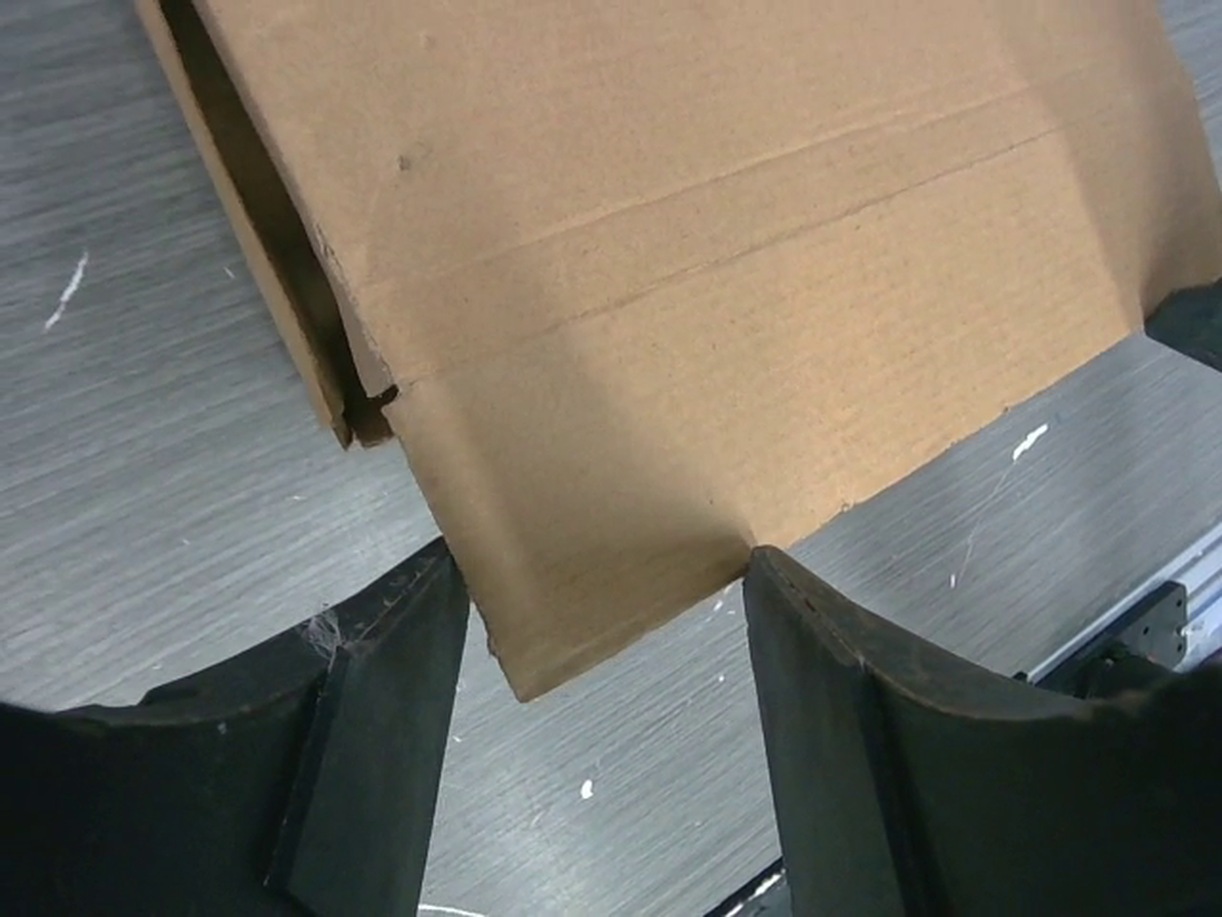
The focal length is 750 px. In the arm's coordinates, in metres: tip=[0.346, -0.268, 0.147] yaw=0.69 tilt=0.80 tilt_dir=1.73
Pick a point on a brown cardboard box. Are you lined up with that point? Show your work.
Brown cardboard box: pixel (669, 276)
Spot straight below the gripper: (600, 546)
Error right in the image ≈ 0.016 m
Error up in the image ≈ 0.053 m
Image right, in the arm's axes = (cos(yaw), sin(yaw)) = (cos(0.69), sin(0.69)) = (0.771, 0.637)
Image up, in the arm's axes = (-sin(yaw), cos(yaw)) = (-0.637, 0.771)
Move = error right × image right + error up × image up = 0.016 × (0.771, 0.637) + 0.053 × (-0.637, 0.771) = (-0.021, 0.051) m
New position = tip + move = (0.346, -0.268) + (-0.021, 0.051) = (0.325, -0.217) m
Distance to move = √((-0.021)² + 0.051²) = 0.055 m
Lined up (within 0.02 m)? 0.055 ≥ 0.02, so no
